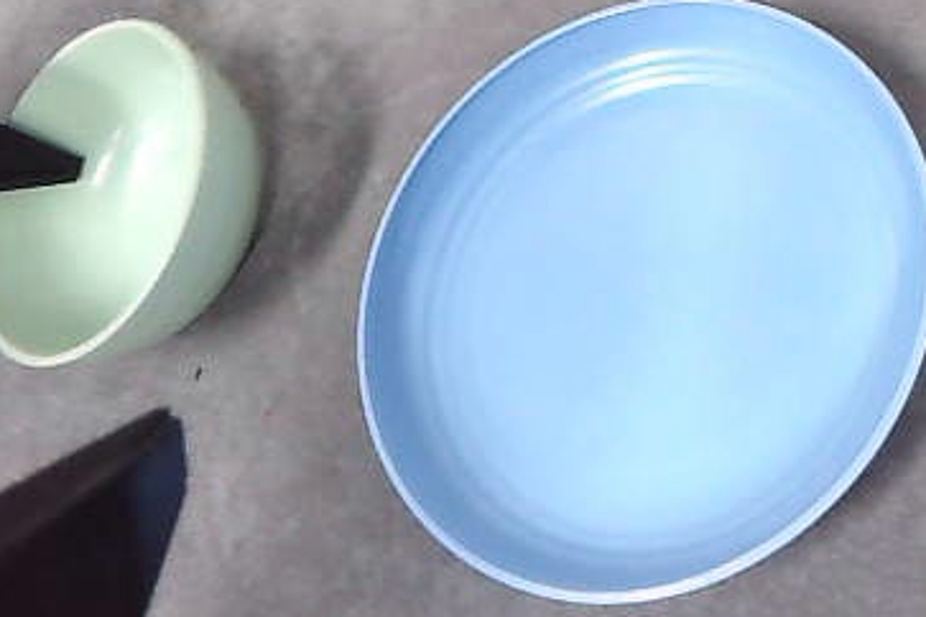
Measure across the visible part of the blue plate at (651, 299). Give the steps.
Actual size ≈ 19.6 cm
Edge pixels: (649, 1), (649, 600)
Apparent size = 600 − 1 = 599 px
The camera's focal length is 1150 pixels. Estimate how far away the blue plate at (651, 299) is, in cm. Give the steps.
Depth = focal length × actual size / apparent size = 1150 × 19.6 / 599 = 37.6 cm
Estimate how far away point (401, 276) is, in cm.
40.2
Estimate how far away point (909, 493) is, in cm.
32.4
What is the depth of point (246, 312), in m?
0.46
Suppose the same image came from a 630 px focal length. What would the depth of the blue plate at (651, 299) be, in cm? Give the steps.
Depth = focal length × actual size / apparent size = 630 × 19.6 / 599 = 20.6 cm
